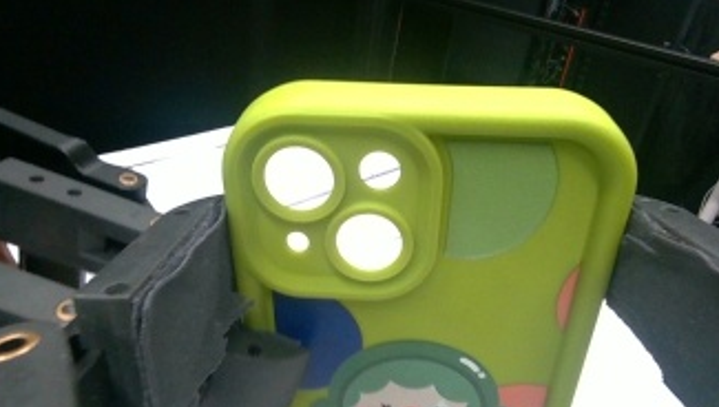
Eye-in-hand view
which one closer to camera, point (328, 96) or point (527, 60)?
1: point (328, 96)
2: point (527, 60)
1: point (328, 96)
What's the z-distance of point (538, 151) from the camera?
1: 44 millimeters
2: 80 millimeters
2: 80 millimeters
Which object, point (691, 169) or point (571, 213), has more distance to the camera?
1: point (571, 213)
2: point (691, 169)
2: point (691, 169)
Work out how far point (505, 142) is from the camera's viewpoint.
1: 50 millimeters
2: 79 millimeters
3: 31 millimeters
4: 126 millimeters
2: 79 millimeters
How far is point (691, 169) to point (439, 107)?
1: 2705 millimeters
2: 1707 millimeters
2: 1707 millimeters
